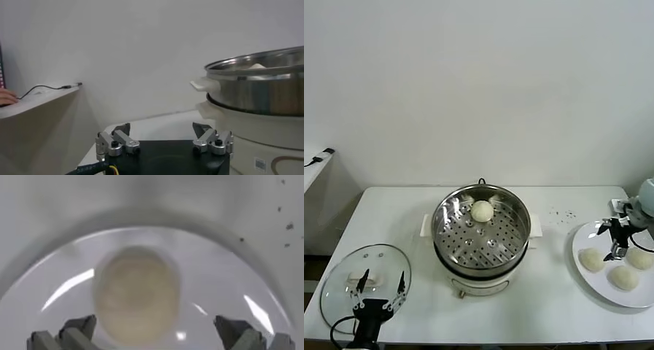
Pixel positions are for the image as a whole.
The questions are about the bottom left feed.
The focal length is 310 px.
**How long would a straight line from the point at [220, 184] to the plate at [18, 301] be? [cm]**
23.3 centimeters

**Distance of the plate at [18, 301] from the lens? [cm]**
28.2 centimeters

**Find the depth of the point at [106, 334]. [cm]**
30.9 centimeters

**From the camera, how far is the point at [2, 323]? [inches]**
11.0 inches

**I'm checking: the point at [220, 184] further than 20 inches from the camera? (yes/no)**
no

